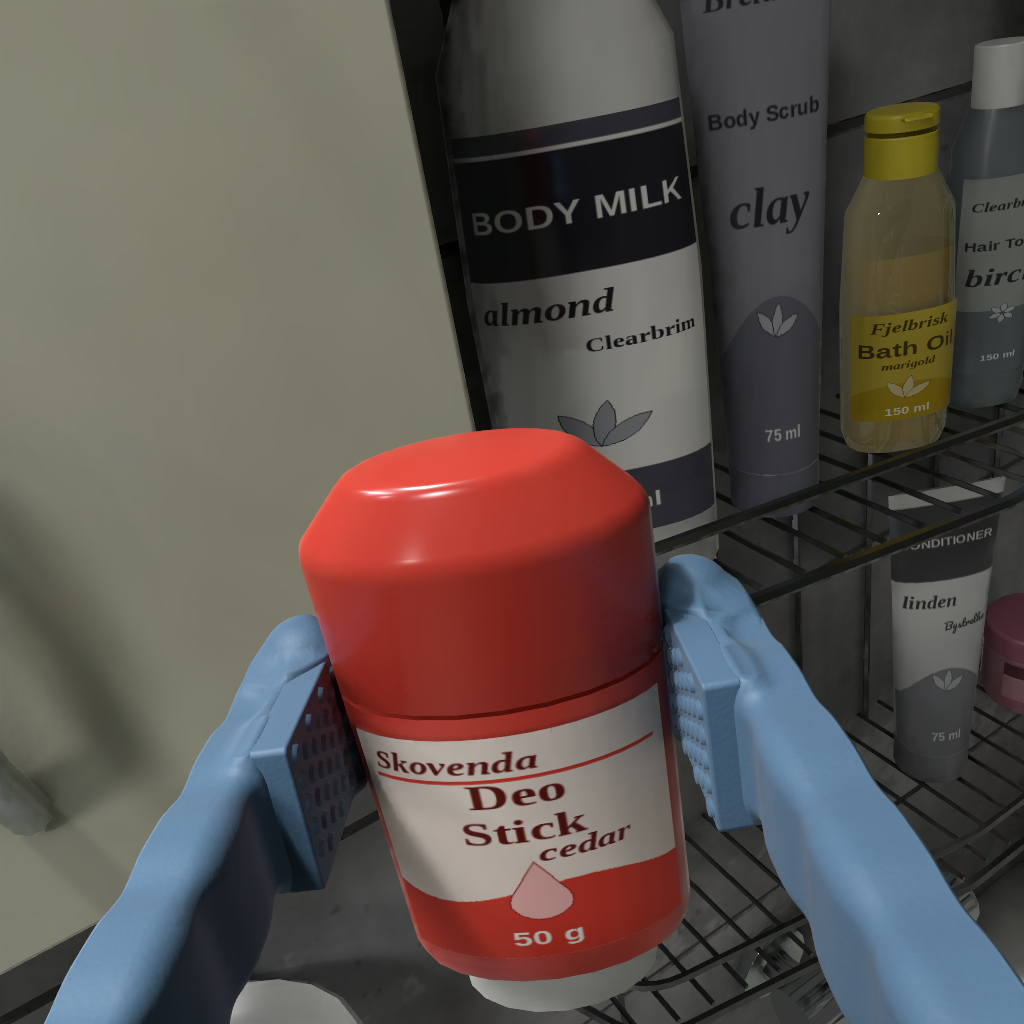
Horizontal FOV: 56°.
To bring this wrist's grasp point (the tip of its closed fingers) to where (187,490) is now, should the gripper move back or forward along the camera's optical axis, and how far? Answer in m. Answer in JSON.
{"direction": "forward", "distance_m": 0.036}

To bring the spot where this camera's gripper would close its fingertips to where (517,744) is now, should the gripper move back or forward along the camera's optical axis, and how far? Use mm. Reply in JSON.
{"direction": "back", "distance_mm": 21}

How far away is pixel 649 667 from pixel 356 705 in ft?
0.160

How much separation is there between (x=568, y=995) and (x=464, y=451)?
0.375 feet

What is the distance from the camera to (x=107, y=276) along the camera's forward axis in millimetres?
187

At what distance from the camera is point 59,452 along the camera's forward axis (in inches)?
7.63

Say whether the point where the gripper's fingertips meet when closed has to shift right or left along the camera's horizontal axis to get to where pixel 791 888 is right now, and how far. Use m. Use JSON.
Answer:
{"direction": "right", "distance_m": 0.036}

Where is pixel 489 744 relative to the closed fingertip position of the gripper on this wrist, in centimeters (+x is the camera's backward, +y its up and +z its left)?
(2.2, -0.8, 0.3)

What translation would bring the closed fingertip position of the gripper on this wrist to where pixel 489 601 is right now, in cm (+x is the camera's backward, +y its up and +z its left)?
(3.4, 1.6, 0.2)

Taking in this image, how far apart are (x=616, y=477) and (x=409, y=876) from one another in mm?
86

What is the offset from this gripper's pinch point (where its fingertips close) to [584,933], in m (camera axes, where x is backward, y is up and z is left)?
(-0.001, -0.048, -0.014)

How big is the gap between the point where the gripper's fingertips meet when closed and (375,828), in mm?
329

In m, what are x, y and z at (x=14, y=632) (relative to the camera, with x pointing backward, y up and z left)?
(-0.202, -0.025, 0.105)

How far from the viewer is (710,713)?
13.5 cm

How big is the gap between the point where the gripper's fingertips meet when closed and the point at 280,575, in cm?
7.8

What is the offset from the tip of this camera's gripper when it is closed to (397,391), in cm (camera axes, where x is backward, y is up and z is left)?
(-5.4, 5.8, 2.6)

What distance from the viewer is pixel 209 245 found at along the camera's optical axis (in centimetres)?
19.5

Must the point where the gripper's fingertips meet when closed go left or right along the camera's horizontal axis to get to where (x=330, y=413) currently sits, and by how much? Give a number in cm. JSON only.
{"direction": "left", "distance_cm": 4.1}

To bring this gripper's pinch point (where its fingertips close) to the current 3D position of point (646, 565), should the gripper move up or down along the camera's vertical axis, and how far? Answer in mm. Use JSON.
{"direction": "up", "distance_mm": 21}

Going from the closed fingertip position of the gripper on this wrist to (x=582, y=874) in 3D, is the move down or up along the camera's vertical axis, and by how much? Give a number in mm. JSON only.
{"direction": "down", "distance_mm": 35}
